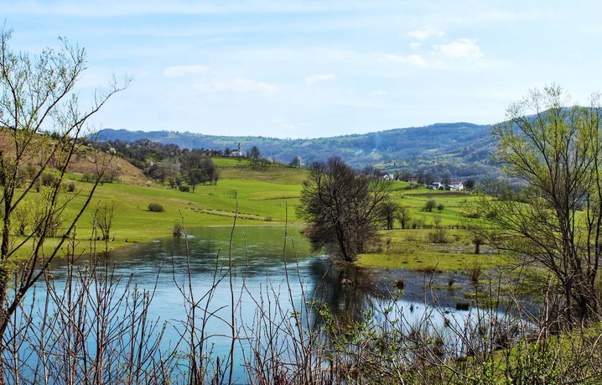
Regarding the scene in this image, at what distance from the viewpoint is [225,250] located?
5385cm

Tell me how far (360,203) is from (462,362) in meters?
42.9

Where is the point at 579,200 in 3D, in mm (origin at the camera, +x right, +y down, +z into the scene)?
(11977, 364, 21841)

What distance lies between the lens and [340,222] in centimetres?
4588

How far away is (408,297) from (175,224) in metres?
45.9

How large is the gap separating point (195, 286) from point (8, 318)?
93.2 ft

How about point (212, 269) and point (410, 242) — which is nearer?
point (212, 269)

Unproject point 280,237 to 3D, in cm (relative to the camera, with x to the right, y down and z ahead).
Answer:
(-273, 603, 6751)

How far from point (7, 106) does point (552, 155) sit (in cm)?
1986

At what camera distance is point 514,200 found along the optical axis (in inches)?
862

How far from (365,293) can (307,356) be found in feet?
92.8

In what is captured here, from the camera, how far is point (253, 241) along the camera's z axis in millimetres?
63349

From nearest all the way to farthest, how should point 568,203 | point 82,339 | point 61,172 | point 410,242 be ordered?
1. point 82,339
2. point 61,172
3. point 568,203
4. point 410,242

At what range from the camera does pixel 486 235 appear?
22.1 metres

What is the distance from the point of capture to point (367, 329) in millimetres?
6436

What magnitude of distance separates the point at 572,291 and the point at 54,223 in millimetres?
17167

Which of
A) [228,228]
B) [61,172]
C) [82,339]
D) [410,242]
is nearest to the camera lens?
[82,339]

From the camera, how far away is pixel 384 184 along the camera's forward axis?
56105mm

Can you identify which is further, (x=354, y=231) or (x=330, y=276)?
(x=354, y=231)

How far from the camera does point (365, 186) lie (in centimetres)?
5157

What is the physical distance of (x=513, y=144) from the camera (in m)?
21.8

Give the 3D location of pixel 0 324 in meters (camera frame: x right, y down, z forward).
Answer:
(-6.10, 2.68, 10.30)

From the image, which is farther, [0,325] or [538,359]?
[0,325]
